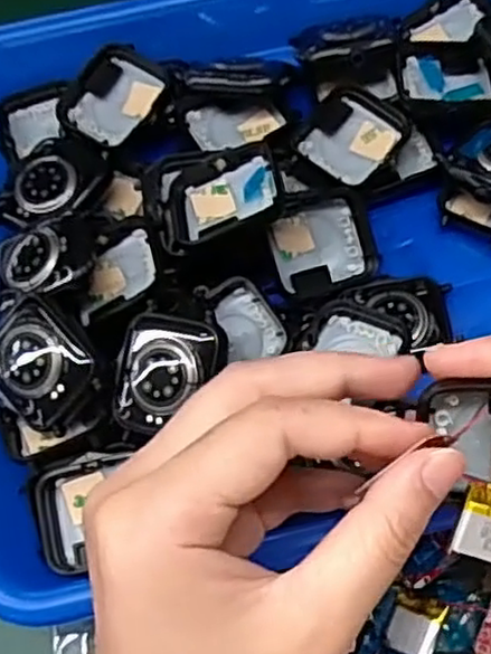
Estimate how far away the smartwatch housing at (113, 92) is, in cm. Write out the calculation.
Endpoints: (141, 55), (89, 141)
Physical size ≈ 4.1 cm
Size in pixels = √((141 − 89)² + (141 − 55)²) = 100 px
Focal length ≈ 770 px
Depth = focal length × physical size ÷ size in pixels = 770 × 4.1 ÷ 100 = 31.6 cm
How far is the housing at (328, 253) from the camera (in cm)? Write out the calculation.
Endpoints: (303, 194), (330, 295)
Physical size ≈ 3.9 cm
Size in pixels = √((330 − 303)² + (295 − 194)²) = 105 px
Depth = focal length × physical size ÷ size in pixels = 770 × 3.9 ÷ 105 = 28.6 cm
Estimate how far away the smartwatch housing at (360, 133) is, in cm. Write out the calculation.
Endpoints: (377, 100), (326, 176)
Physical size ≈ 3.6 cm
Size in pixels = √((377 − 326)² + (176 − 100)²) = 92 px
Depth = focal length × physical size ÷ size in pixels = 770 × 3.6 ÷ 92 = 30.1 cm
